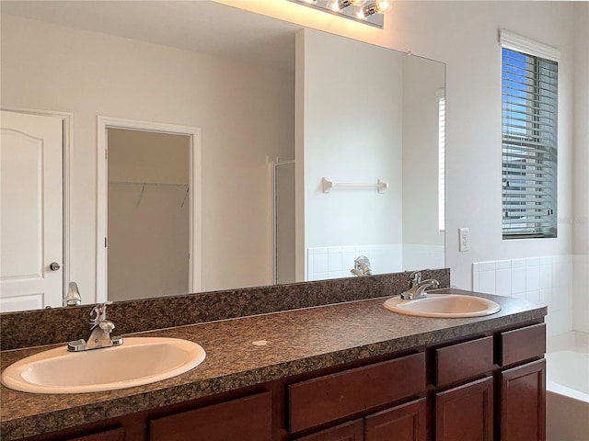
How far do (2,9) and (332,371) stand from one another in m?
1.41

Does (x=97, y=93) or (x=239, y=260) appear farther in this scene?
(x=239, y=260)

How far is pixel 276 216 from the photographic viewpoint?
1895 mm

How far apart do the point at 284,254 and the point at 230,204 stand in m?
0.31

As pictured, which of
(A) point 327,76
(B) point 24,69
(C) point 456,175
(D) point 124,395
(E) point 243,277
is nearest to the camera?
(D) point 124,395

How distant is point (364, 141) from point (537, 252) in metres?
1.57

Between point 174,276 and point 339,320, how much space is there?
23.7 inches

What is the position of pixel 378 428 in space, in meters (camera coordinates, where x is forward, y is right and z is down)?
(1.41, 0.25, 0.63)

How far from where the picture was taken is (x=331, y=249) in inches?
81.7

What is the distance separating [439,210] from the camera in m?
2.49

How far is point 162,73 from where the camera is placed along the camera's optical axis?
1614 millimetres

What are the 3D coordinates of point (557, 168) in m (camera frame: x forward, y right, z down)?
(3.19, 1.79, -0.35)

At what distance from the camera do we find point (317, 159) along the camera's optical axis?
6.75 feet

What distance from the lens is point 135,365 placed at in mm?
1328

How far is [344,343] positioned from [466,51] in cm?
196

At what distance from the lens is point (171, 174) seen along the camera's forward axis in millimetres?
1610

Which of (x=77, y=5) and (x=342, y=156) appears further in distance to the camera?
(x=342, y=156)

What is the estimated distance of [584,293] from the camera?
126 inches

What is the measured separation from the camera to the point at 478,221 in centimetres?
266

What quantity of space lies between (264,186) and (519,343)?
1.17 m

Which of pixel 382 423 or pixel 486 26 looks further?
pixel 486 26

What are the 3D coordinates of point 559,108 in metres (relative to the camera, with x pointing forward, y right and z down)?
(3.19, 1.80, -0.76)

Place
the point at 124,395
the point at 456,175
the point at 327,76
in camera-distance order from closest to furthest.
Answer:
the point at 124,395
the point at 327,76
the point at 456,175
